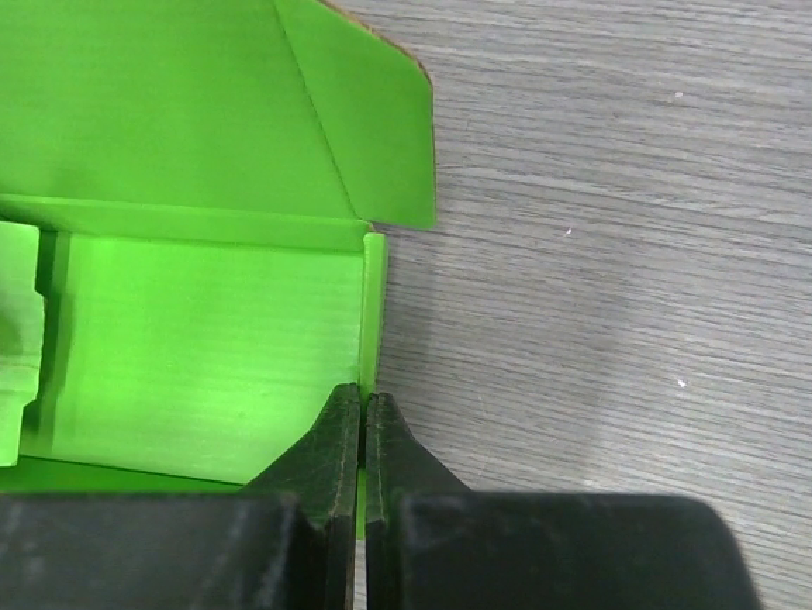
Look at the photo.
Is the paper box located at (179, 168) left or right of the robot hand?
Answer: Left
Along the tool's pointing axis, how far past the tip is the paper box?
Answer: Roughly 30 millimetres
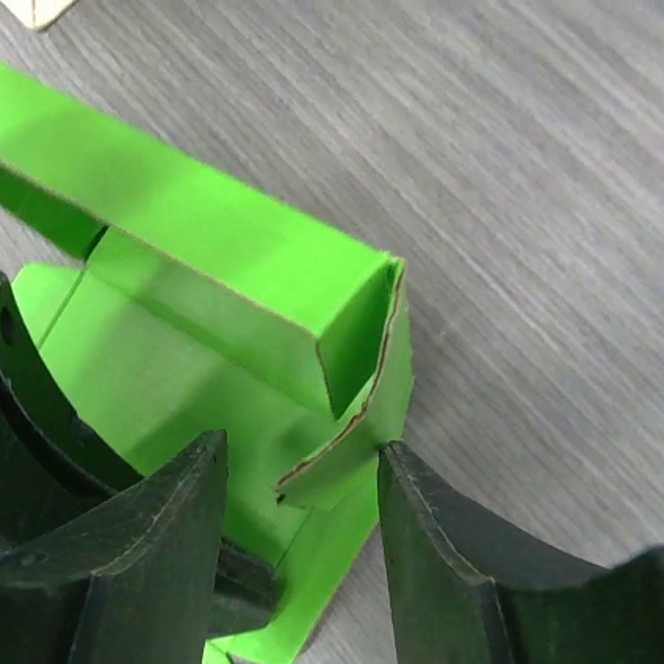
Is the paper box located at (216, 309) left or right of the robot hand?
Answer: Left
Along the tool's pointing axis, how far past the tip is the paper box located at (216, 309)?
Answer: Roughly 57 millimetres
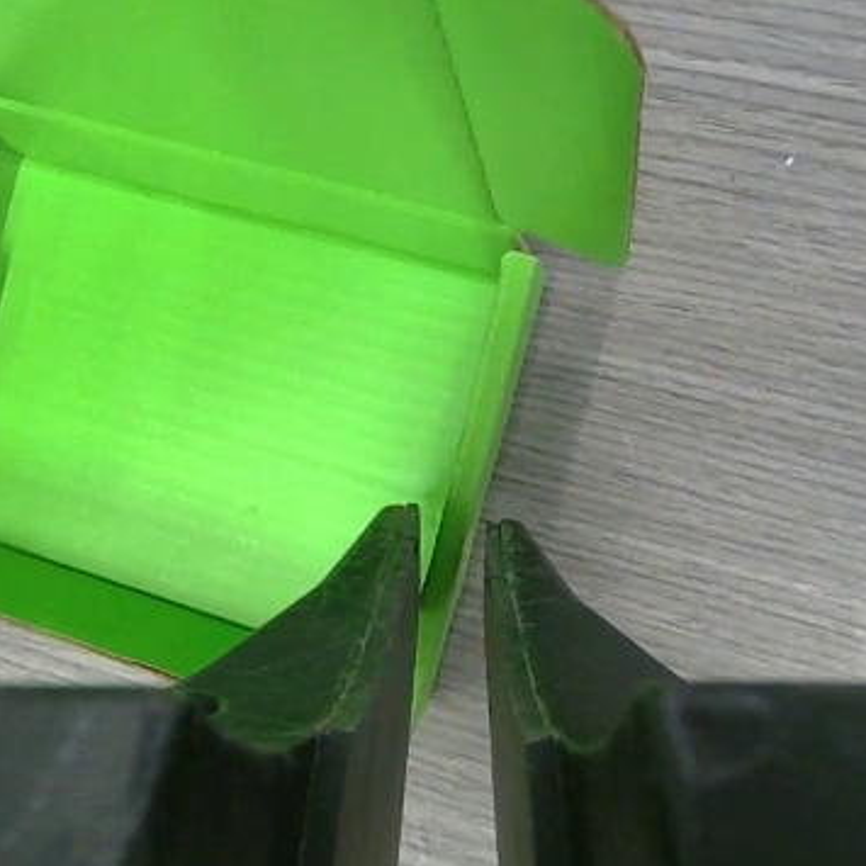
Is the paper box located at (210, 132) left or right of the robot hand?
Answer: Left
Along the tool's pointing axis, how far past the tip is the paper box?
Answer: Roughly 38 millimetres
